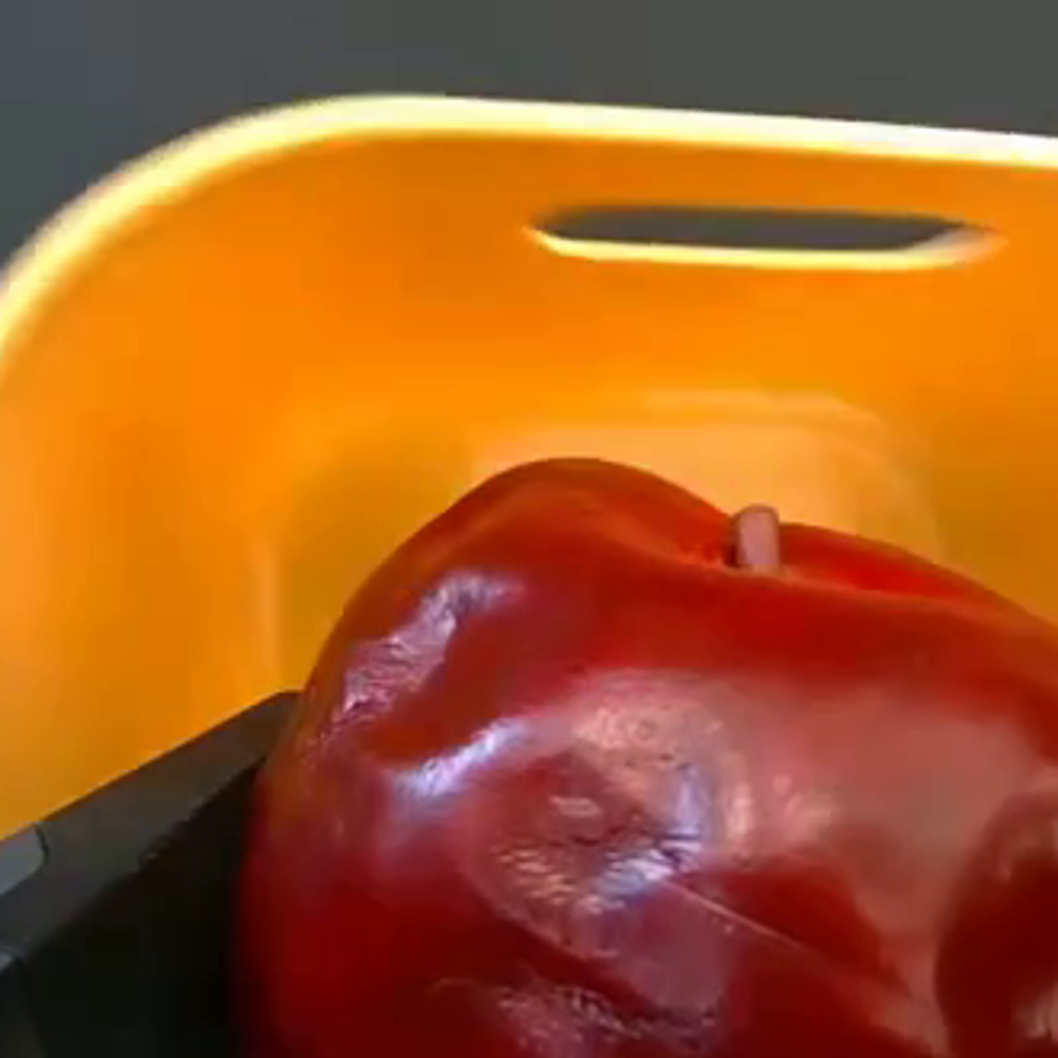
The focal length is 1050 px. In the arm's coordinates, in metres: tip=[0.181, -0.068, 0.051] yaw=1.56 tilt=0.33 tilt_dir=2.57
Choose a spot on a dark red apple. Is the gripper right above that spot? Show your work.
Dark red apple: at (716, 841)
Spot straight below the gripper: (695, 755)
Gap right in the picture ≈ -0.012 m, after correcting for the viewing angle (in raw pixels, the point is right of the landing spot)
Gap up in the picture ≈ 0.007 m, after correcting for the viewing angle (in raw pixels, the point is below the landing spot)
Picture right, in the arm's axes = (cos(yaw), sin(yaw)) = (cos(1.56), sin(1.56)) = (0.011, 1.000)
Picture up, in the arm's axes = (-sin(yaw), cos(yaw)) = (-1.000, 0.011)
Move = gap right × picture right + gap up × picture up = -0.012 × (0.011, 1.000) + 0.007 × (-1.000, 0.011) = (-0.007, -0.012) m
Goal = tip + move = (0.181, -0.068) + (-0.007, -0.012) = (0.174, -0.080) m
Distance to move = √((-0.007)² + (-0.012)²) = 0.014 m
Lined up (within 0.02 m)? 0.014 < 0.02, so yes
